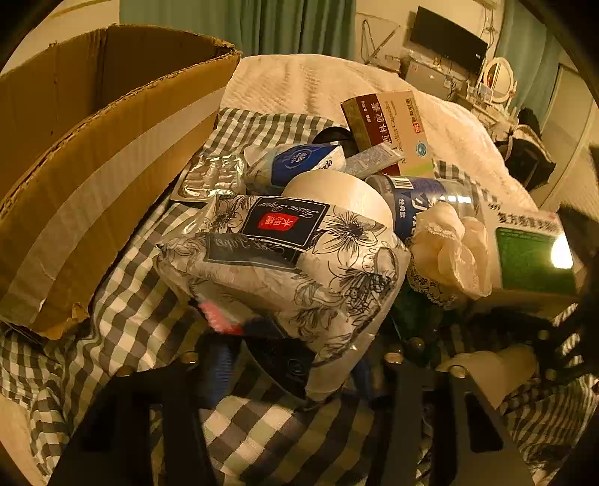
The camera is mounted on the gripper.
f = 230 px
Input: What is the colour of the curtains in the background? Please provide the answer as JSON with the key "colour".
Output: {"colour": "green"}
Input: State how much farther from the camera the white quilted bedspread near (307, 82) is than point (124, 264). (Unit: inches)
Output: 8.2 in.
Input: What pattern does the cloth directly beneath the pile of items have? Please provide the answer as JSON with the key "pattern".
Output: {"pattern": "checked"}
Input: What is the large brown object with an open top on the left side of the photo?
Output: A cardboard box
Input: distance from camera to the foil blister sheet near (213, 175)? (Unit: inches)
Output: 8.2 in.
